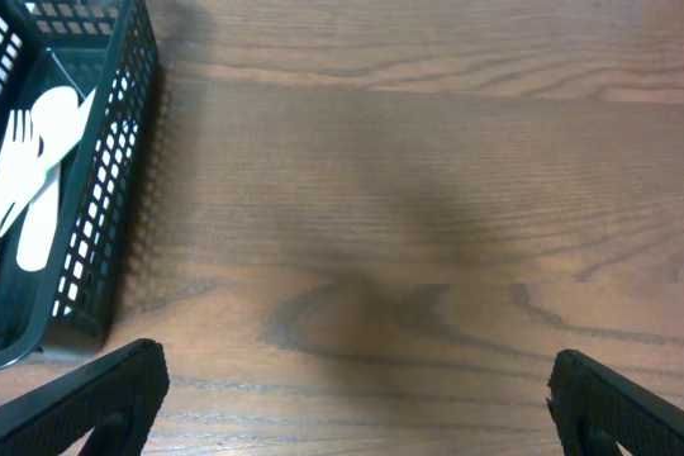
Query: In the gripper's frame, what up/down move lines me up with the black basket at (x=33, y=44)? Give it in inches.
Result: Up by 2.7 in.
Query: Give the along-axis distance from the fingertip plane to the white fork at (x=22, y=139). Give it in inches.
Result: 9.1 in.
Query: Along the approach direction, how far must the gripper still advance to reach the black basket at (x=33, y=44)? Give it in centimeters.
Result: 30.1 cm.
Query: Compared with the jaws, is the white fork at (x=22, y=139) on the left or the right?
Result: Left.
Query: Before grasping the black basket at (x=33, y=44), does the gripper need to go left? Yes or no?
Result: Yes.
